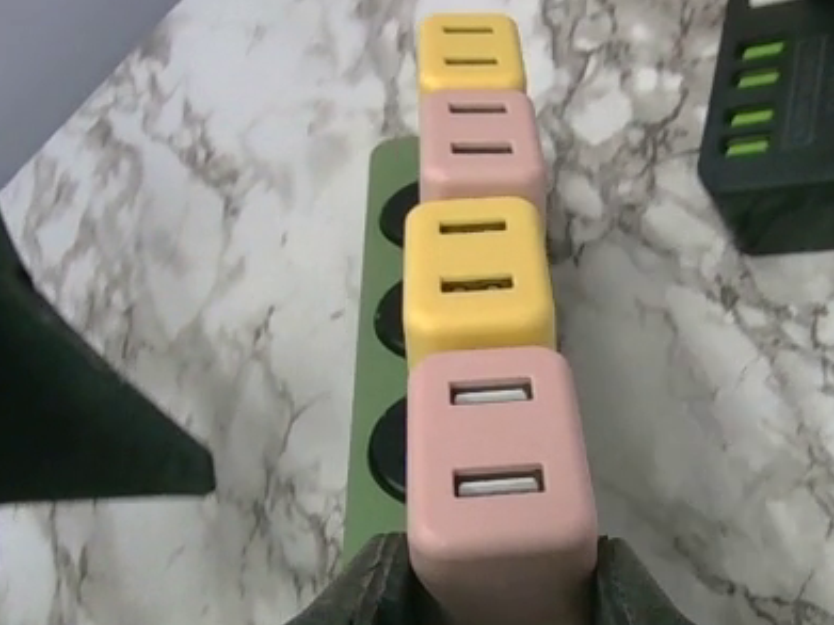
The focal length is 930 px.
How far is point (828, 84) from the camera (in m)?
0.233
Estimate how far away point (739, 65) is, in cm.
25.1
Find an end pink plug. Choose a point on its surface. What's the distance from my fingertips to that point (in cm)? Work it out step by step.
Where the fingertips would meet: pixel (507, 558), depth ~ 14.9 cm
End pink plug: pixel (498, 485), depth ~ 13.1 cm
Ahead = object depth - fingertip depth = 13.1 - 14.9 = -1.8 cm
Right of the fingertips ~ -0.1 cm
Down from the fingertips ~ -1.3 cm
Distance = sqrt(ahead**2 + right**2 + down**2) = sqrt((-1.8)**2 + (-0.1)**2 + (-1.3)**2) = 2.2 cm
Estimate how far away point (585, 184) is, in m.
0.303
